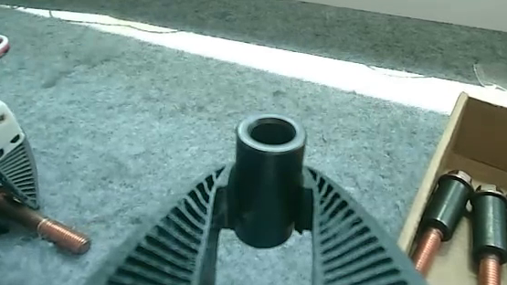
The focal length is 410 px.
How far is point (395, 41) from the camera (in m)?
0.413
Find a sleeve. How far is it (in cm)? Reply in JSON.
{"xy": [269, 153], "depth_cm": 10.8}
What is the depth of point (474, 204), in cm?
24.3
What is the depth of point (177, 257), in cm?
8.9
